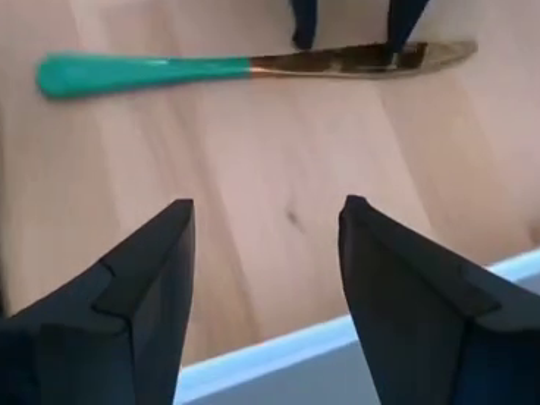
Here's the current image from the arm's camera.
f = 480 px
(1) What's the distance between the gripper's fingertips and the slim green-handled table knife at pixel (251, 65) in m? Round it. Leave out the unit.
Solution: 0.14
